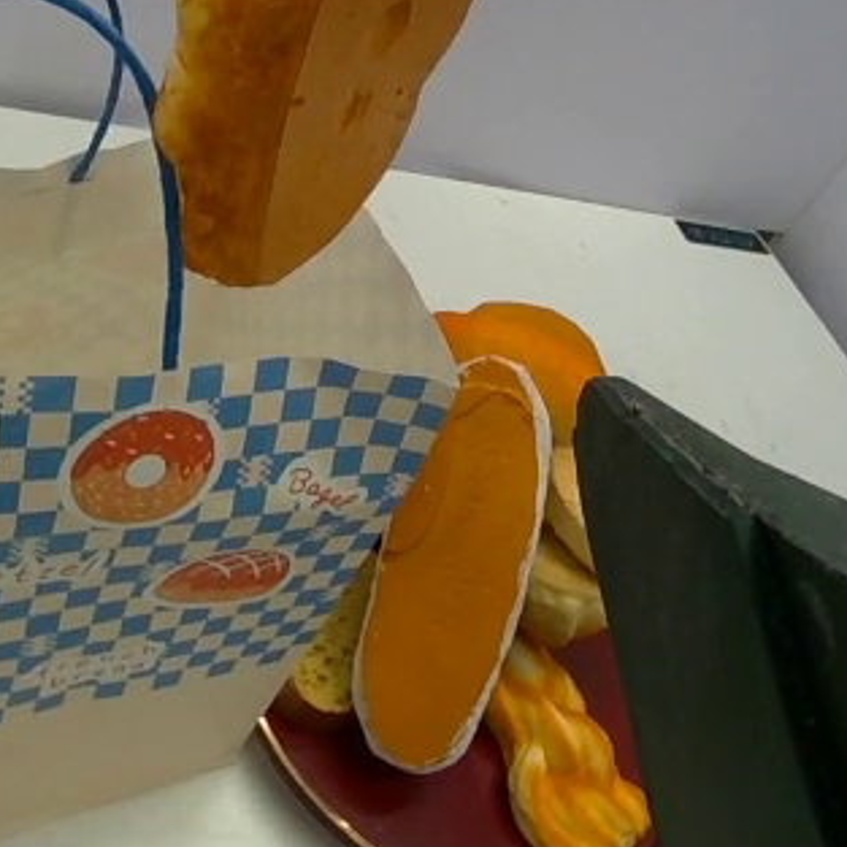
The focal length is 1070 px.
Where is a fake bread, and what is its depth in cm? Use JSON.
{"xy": [461, 537], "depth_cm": 52.8}
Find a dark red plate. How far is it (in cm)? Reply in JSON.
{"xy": [437, 829], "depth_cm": 52.4}
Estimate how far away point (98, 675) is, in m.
0.388
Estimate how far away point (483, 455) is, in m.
0.538
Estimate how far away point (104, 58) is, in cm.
81.6
